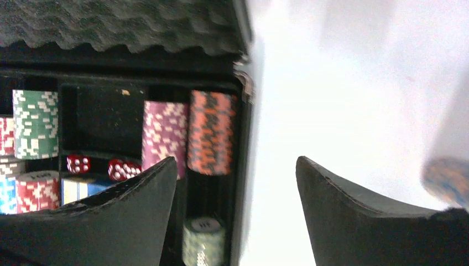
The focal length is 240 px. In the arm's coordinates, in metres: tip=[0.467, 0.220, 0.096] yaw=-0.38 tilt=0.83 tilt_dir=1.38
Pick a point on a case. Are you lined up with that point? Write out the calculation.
Case: at (121, 52)
Going straight down, the gripper lands at: (255, 145)
Error right in the image ≈ -0.110 m
Error up in the image ≈ 0.085 m
Image right, in the arm's axes = (cos(yaw), sin(yaw)) = (cos(-0.38), sin(-0.38)) = (0.929, -0.371)
Image up, in the arm's axes = (-sin(yaw), cos(yaw)) = (0.371, 0.929)
Move = error right × image right + error up × image up = -0.110 × (0.929, -0.371) + 0.085 × (0.371, 0.929) = (-0.071, 0.120) m
Goal = tip + move = (0.467, 0.220) + (-0.071, 0.120) = (0.396, 0.340) m
Length of the move = √((-0.071)² + 0.120²) = 0.139 m
Lined up (within 0.02 m)? 0.139 ≥ 0.02, so no
